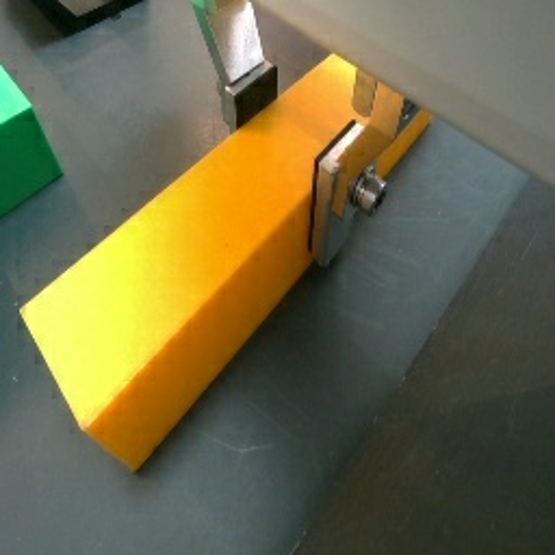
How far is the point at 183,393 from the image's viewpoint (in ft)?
0.349

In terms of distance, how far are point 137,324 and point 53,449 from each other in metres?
0.056

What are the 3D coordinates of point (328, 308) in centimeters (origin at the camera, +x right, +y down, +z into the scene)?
(2.3, 1.0, 13.8)

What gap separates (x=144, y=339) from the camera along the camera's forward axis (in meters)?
0.089

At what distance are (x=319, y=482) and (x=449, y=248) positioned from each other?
98mm

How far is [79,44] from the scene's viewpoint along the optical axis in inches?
9.13

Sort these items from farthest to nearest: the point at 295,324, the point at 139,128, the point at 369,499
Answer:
1. the point at 139,128
2. the point at 295,324
3. the point at 369,499

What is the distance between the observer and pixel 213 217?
106 millimetres

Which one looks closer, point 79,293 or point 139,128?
point 79,293

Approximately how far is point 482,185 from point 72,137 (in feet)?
0.720

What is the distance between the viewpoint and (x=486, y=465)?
0.260 ft

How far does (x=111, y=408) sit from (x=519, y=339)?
4.47 inches

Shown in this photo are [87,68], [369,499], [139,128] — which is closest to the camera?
[369,499]

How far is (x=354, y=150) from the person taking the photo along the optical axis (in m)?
0.103

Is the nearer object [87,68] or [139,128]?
[139,128]

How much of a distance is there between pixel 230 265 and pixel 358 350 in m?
0.060

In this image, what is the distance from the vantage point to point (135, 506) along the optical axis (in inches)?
4.19

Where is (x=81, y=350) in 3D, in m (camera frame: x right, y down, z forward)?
(-0.050, 0.014, 0.088)

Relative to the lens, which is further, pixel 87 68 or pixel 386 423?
pixel 87 68

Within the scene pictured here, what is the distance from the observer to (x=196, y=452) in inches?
4.47

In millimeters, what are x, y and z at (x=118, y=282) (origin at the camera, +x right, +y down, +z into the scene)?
(-44, 1, 97)

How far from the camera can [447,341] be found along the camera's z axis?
0.379 ft

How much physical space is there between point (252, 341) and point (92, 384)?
0.199 ft
